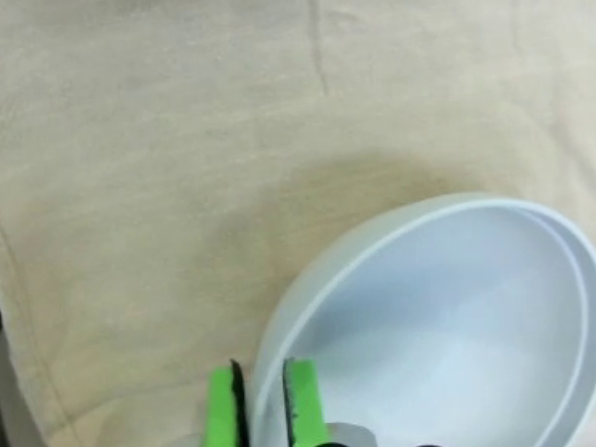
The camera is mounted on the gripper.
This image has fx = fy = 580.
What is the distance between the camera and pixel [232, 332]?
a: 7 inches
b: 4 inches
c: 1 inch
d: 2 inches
a: 7 inches
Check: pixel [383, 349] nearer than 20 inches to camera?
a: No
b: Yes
b: Yes
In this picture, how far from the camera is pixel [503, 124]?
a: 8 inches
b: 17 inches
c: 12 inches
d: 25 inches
a: 8 inches
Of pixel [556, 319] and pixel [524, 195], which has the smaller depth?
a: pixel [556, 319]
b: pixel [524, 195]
a: pixel [556, 319]
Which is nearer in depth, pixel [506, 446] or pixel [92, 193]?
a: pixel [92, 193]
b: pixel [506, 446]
a: pixel [92, 193]
